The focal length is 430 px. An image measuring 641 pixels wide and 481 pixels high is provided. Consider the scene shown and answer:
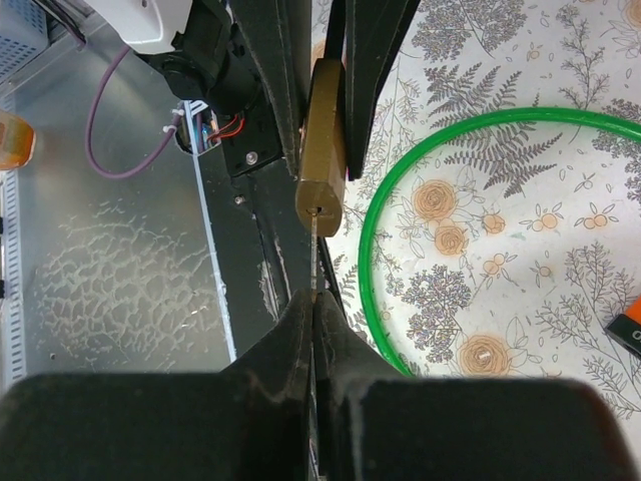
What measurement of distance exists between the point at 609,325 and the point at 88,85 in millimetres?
724

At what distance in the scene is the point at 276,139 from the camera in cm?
48.2

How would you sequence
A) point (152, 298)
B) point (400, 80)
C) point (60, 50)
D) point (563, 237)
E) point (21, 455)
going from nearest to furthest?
point (21, 455) → point (563, 237) → point (400, 80) → point (152, 298) → point (60, 50)

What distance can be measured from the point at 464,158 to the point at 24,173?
0.662 metres

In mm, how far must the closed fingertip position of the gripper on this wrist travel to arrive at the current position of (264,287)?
313

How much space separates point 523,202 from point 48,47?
777 millimetres

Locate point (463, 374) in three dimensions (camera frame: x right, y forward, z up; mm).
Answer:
(121, 366, -114)

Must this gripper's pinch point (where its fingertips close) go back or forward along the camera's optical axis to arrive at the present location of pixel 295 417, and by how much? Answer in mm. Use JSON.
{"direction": "back", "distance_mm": 101}

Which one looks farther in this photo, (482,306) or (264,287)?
(264,287)

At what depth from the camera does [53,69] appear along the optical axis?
0.701 m

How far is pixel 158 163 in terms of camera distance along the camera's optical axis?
1.835ft

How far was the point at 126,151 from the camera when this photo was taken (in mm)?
590

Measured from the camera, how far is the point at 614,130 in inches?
13.75

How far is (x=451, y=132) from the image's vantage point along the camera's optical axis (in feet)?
1.321

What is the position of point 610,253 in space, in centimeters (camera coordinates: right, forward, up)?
(22.9, 34.0, -1.0)

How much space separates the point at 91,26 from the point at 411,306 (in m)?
0.664

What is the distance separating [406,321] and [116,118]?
0.493 meters

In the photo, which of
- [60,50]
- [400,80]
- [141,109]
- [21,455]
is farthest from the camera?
[60,50]

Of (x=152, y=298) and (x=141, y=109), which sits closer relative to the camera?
(x=152, y=298)

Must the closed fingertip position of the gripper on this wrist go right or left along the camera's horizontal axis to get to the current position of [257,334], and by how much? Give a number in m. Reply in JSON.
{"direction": "left", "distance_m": 0.063}

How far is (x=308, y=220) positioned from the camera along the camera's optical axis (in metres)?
0.153

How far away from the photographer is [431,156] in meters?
0.415

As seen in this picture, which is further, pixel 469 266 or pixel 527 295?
pixel 469 266

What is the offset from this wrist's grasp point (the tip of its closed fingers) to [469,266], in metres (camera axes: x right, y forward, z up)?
(0.133, 0.232, -0.003)

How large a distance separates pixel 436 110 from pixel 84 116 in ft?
1.699

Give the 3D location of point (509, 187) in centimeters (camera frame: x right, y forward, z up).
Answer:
(16.6, 38.1, 4.6)

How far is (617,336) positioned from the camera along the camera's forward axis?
1.015ft
